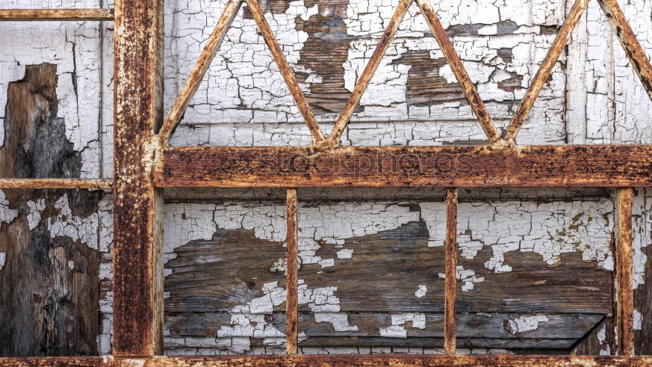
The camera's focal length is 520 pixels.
Input: what depth is the rusted steel bar seen at x=450, y=268 at
Give it in centimeters. Answer in JSON.
Output: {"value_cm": 47.4}
Input: In the actual world, the rusted steel bar seen at x=450, y=268 is how far from the vertical metal bar seen at x=291, y=270 (centimeters)? Answer in JSON.
Output: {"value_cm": 14.4}
Input: What's the end-to-end length of the rusted steel bar seen at x=450, y=268 (centimeters)? Answer in JSON.
Output: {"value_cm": 15.0}
Input: At what distance from the camera does the vertical metal bar seen at x=291, y=270 appear (centimeters)? Answer in JSON.
Output: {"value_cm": 47.5}
